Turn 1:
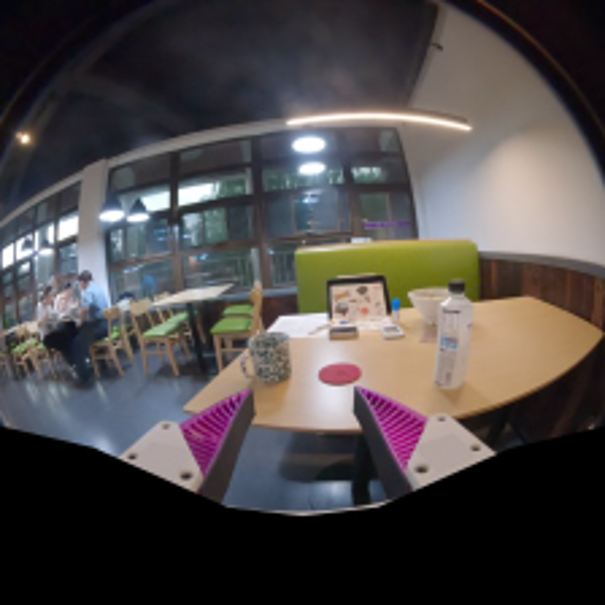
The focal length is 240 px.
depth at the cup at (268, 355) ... 0.47 m
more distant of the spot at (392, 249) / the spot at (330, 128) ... the spot at (330, 128)
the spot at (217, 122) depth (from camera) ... 2.40 m
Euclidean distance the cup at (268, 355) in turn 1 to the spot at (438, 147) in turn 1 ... 2.50 m
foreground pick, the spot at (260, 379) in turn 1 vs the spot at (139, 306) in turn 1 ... the spot at (260, 379) in turn 1
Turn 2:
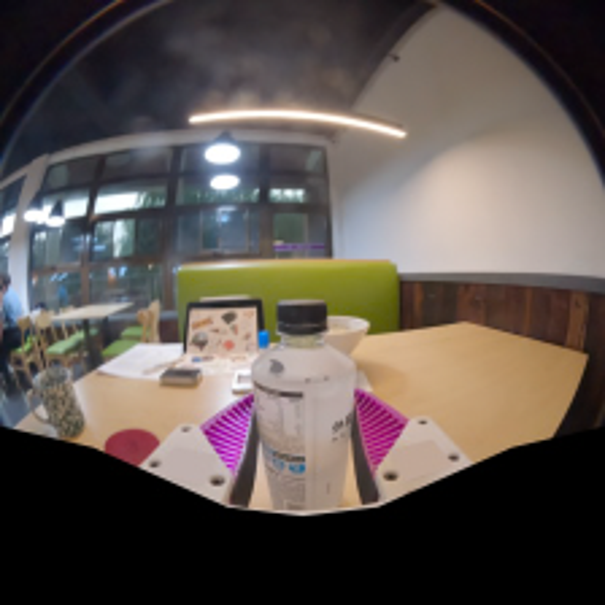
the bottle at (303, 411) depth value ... 0.11 m
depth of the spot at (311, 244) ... 3.00 m
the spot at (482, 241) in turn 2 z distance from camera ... 0.87 m
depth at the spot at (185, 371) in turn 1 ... 2.13 m
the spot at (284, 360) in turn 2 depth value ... 0.12 m
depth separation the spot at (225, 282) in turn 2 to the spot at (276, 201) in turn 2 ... 1.60 m
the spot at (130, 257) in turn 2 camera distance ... 2.37 m
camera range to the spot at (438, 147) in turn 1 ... 1.68 m
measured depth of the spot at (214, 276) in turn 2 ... 1.22 m
